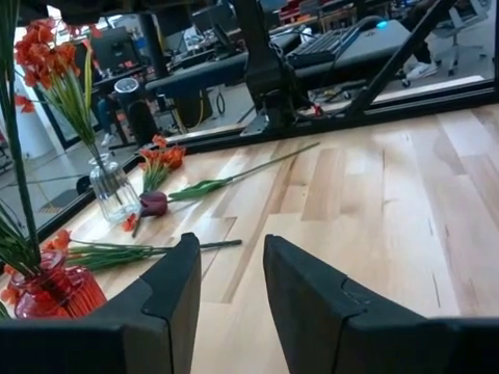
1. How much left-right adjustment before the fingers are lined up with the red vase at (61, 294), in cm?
10.0 cm left or so.
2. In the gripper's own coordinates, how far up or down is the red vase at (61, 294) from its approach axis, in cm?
A correction of 7.9 cm down.
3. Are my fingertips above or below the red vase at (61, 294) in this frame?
The fingertips appear above the red vase at (61, 294) in the frame.
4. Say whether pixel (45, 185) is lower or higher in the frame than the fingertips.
In the frame, pixel (45, 185) appears higher than the fingertips.
